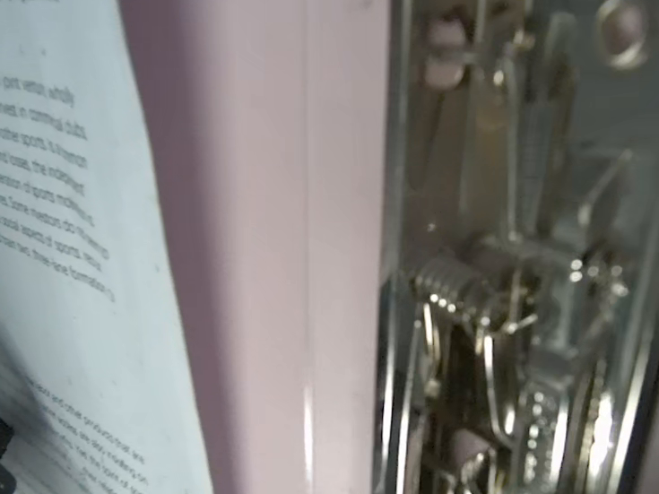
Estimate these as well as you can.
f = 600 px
Input: Compute the depth of the surface at <507, 27> in camera coordinates.
Output: 63 millimeters.
Input: When you look at this photo, can you tell me which of the two, the surface at <240, 200> or the surface at <84, 259>, is positioned farther away from the camera that took it?
Output: The surface at <84, 259>.
Input: How far into the scene is the surface at <571, 279>, counting from the camera?
Output: 63 millimeters.
Input: Distance of the surface at <507, 27> relative to the surface at <404, 489>?
Output: 56 millimeters.
Input: So how far away from us is the surface at <211, 218> in this picture?
Output: 103 millimeters.
Input: The surface at <597, 26> vs the surface at <404, 489>: is the first one farther from the camera? Yes or no?
Output: No.
